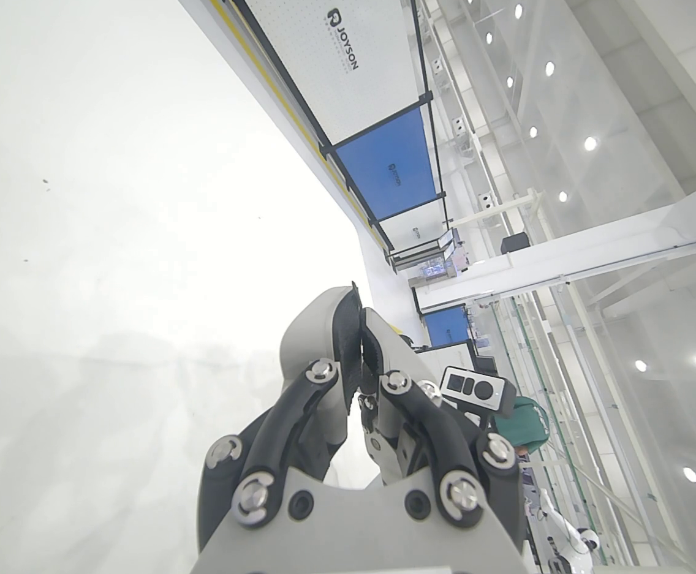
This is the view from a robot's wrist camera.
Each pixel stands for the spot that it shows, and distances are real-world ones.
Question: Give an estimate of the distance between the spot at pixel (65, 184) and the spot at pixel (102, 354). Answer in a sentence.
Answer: It's about 4 inches.

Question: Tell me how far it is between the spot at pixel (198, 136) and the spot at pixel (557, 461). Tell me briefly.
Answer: Close to 223 inches.

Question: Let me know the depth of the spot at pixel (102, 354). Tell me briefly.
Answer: Approximately 6 inches.

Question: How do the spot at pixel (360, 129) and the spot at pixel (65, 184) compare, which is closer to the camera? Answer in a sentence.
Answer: The spot at pixel (65, 184) is nearer.

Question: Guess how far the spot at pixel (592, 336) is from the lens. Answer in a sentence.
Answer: It's about 140 inches away.

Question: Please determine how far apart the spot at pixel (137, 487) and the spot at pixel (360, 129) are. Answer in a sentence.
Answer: I get 107 inches.

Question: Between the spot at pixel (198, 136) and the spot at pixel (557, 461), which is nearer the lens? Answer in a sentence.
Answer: Pretty sure it's the spot at pixel (198, 136).

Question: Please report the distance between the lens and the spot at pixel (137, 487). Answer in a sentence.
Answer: The camera is 6 inches from the spot at pixel (137, 487).

